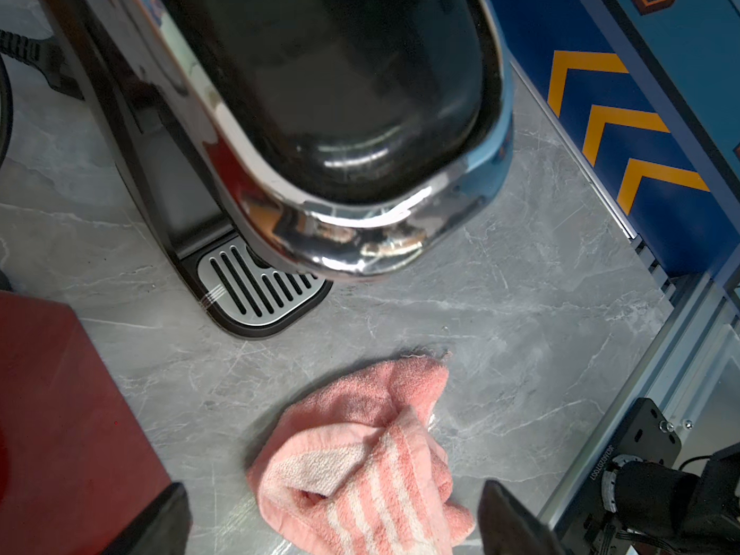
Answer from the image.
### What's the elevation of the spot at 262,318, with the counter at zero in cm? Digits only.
1.7

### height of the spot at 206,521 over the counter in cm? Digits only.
0.0

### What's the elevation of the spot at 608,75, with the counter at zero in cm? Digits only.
3.1

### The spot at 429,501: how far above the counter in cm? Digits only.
4.2

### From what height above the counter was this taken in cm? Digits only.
30.5

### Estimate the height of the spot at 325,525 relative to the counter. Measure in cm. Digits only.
2.2

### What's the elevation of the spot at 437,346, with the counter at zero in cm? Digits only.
0.0

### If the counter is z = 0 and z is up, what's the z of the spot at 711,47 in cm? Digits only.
11.3

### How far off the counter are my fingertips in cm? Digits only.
20.7

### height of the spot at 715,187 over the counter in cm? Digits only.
5.5

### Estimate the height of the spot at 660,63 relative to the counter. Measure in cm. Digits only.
7.5

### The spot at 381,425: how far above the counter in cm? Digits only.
2.9

